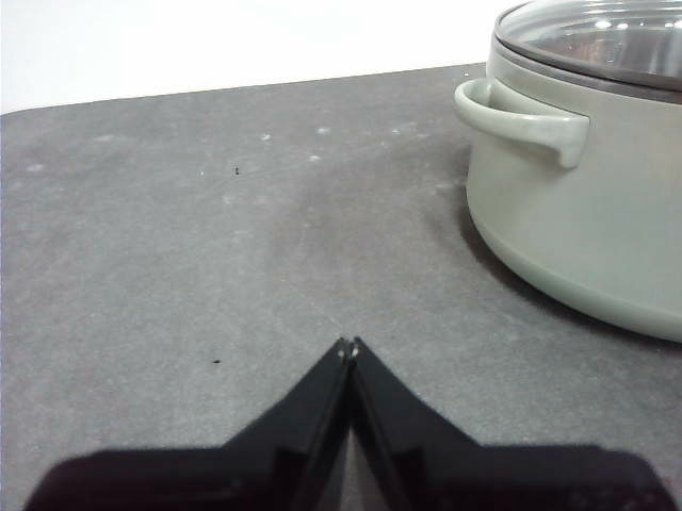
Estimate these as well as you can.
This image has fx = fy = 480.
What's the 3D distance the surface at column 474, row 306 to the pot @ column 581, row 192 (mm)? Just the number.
98

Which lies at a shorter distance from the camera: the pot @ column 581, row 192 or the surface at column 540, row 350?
pot @ column 581, row 192

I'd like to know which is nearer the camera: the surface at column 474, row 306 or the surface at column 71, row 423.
surface at column 71, row 423

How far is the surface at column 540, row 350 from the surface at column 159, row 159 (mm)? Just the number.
411

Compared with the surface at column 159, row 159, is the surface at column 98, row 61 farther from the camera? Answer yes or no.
Yes.

